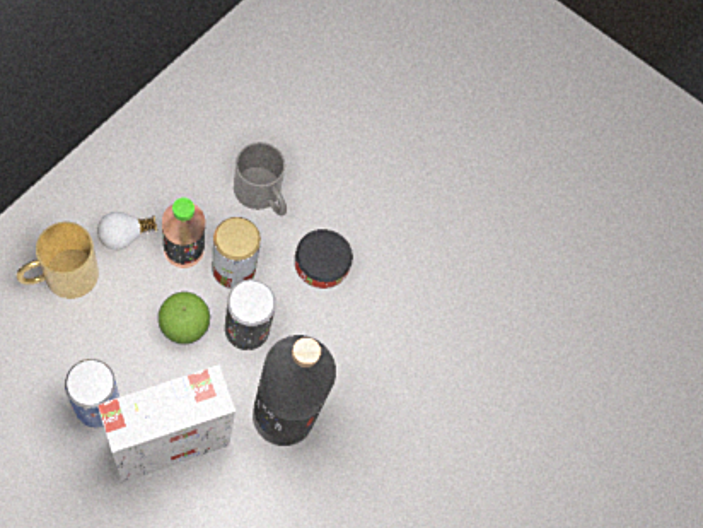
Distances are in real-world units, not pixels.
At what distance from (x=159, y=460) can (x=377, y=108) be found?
0.671m

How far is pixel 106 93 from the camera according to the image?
1968 millimetres

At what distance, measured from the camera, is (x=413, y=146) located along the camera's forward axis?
163.3 cm

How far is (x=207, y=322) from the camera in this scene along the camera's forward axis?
142.2cm

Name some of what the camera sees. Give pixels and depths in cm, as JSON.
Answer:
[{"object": "can", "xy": [91, 390], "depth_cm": 128.8}, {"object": "bottle", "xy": [292, 388], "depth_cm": 119.3}, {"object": "mug", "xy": [260, 170], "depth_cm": 157.4}, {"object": "bulb", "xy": [123, 229], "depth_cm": 145.1}]

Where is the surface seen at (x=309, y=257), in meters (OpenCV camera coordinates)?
(-0.062, -0.010, 1.498)

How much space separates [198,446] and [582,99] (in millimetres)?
853

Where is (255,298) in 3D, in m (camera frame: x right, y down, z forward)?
(-0.130, 0.046, 1.369)

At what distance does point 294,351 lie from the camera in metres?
1.152

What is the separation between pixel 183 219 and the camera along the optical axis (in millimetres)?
1375

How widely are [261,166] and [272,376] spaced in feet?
1.529

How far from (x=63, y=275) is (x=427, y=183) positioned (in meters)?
0.585

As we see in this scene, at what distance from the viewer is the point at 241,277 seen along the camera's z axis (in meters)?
1.455

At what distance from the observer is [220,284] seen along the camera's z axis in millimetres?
1491

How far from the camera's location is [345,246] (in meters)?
1.512
